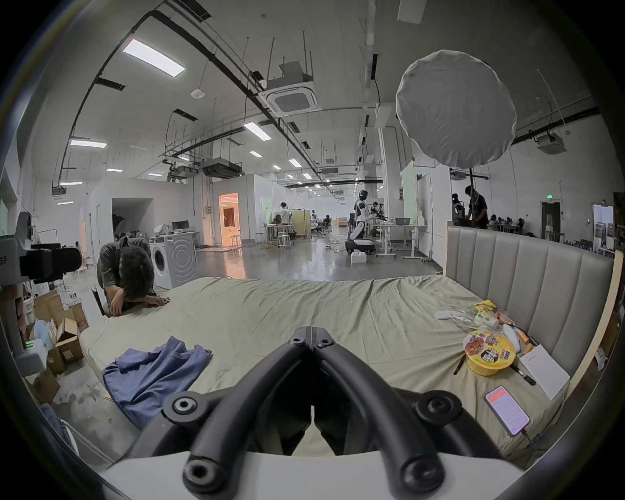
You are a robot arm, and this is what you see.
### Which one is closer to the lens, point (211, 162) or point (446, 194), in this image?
Point (446, 194).

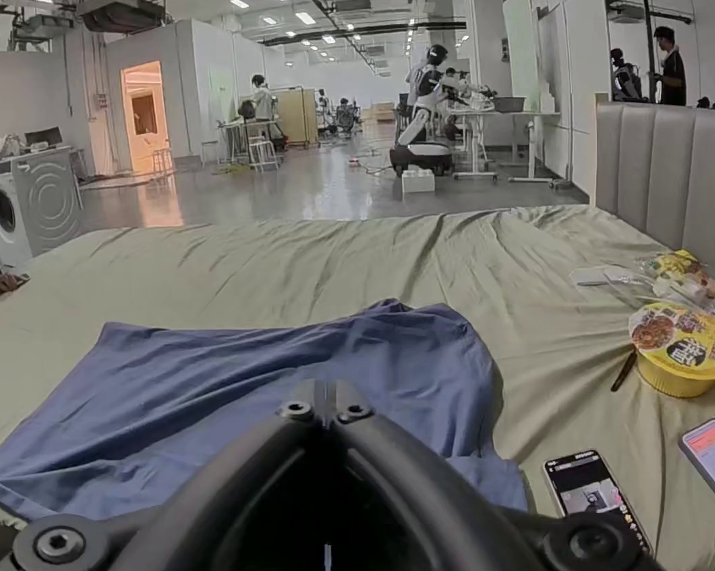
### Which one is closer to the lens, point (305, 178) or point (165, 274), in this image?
Point (165, 274).

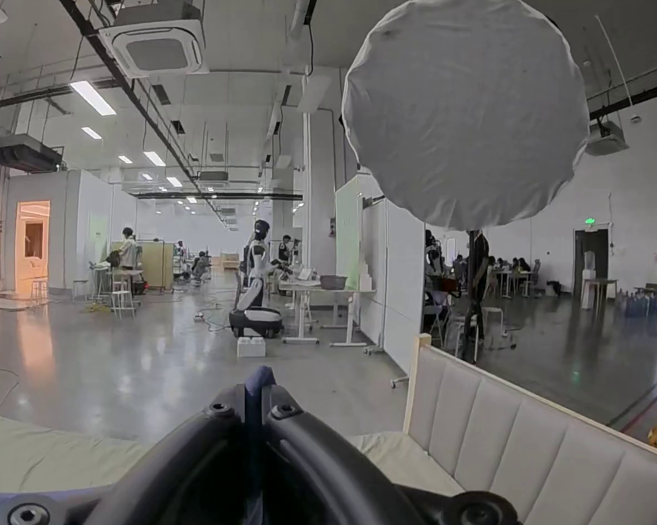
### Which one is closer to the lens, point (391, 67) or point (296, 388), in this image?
Point (391, 67).

